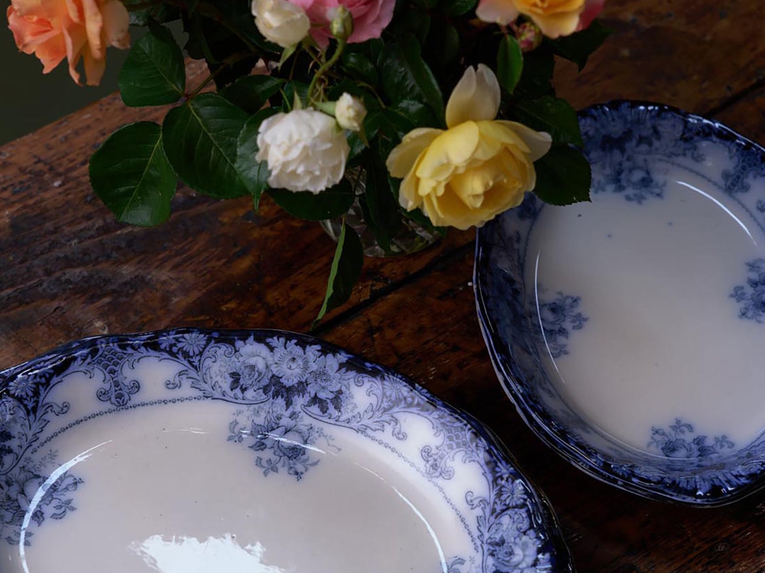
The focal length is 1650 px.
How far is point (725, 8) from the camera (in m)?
1.151
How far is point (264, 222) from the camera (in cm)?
102.7
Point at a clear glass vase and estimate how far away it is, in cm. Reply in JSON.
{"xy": [366, 235], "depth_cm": 99.5}
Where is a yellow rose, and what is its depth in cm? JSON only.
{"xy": [469, 157], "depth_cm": 76.2}
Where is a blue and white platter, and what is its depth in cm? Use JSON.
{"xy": [668, 312], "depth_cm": 96.4}
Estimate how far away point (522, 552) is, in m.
0.824
